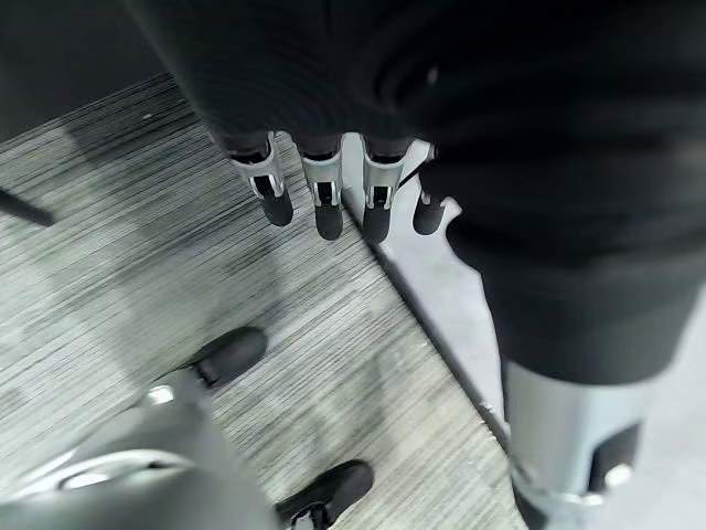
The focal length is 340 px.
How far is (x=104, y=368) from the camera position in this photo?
497mm

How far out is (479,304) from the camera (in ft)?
1.56

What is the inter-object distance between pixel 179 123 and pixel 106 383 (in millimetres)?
403

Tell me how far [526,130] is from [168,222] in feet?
1.90

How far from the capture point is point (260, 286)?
571 millimetres

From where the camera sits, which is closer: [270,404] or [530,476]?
[530,476]

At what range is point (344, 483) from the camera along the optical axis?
563 mm

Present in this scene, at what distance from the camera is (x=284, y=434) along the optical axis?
1.896 feet

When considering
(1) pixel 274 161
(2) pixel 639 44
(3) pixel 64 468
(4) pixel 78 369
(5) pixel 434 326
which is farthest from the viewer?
(5) pixel 434 326

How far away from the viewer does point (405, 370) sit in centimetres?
65.0

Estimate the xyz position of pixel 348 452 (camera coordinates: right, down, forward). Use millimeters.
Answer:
(-22, 293, 613)

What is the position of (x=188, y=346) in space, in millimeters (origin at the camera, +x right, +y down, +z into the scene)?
(-265, 92, 534)

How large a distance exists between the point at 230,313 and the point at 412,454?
0.42 meters

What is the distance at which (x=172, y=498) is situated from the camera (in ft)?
0.56

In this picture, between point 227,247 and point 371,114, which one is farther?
point 227,247

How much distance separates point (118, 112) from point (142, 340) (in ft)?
1.11

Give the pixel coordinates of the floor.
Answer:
(132, 277)

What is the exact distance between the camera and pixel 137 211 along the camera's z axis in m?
0.51
